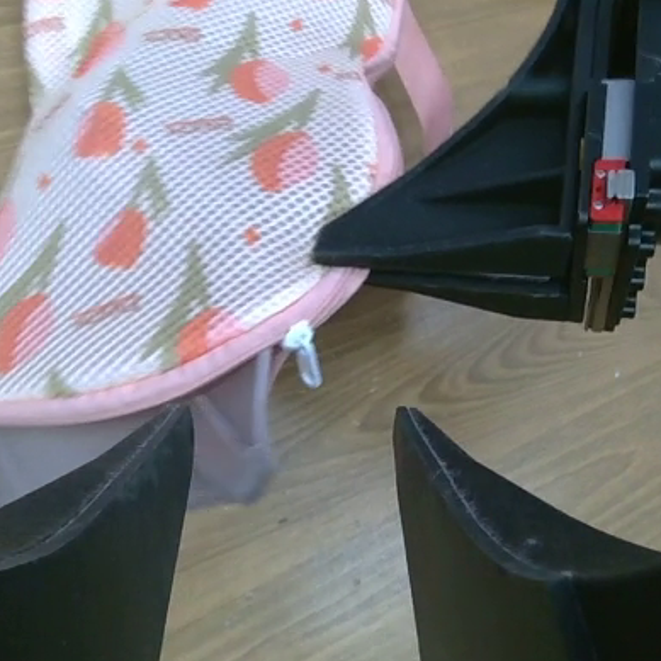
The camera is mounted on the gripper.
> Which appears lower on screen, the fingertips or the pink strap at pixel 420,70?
The fingertips are lower in the picture.
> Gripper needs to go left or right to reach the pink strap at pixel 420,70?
Confirmed: right.
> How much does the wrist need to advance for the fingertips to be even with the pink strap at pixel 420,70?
Approx. 0.211 metres.
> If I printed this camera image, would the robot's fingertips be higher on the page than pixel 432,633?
Yes.
